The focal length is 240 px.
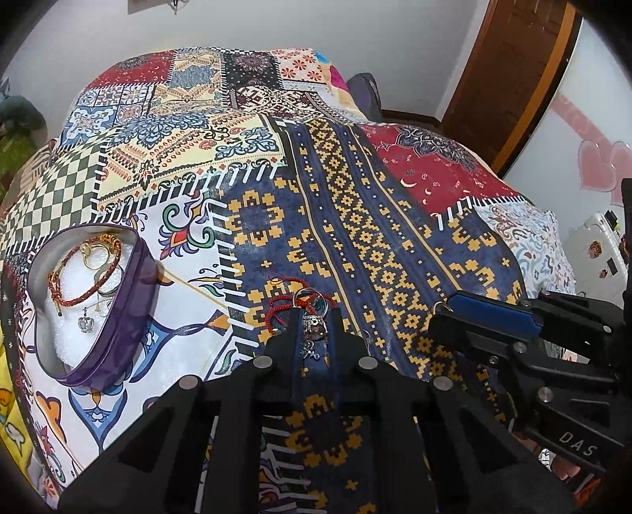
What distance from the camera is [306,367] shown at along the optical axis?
121 millimetres

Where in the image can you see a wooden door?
(513, 70)

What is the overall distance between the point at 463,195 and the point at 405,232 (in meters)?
0.060

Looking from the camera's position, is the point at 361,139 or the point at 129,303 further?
the point at 361,139

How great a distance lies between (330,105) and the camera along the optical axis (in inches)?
19.59

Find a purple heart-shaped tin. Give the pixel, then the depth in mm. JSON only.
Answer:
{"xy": [118, 316], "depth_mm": 86}

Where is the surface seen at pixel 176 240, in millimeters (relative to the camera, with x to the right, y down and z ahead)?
(-99, -10, 150)

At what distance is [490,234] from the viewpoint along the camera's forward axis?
0.462 feet

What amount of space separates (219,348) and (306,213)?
112 mm

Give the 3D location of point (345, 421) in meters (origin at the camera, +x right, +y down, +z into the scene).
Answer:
(0.015, 0.088, 0.105)

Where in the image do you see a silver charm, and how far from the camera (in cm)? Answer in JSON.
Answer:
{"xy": [315, 327], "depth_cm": 13.3}

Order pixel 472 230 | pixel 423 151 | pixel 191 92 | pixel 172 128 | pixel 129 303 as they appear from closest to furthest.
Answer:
pixel 129 303, pixel 472 230, pixel 172 128, pixel 423 151, pixel 191 92

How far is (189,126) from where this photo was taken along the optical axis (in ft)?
0.595

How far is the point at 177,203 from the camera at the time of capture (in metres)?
0.154

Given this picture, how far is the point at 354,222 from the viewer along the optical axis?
0.186 metres

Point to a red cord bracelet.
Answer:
[275,310]

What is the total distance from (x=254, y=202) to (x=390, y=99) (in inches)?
73.94

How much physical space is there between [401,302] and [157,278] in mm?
160

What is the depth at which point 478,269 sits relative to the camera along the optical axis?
0.434 ft

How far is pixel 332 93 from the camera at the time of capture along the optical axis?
0.555 meters

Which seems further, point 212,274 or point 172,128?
point 172,128
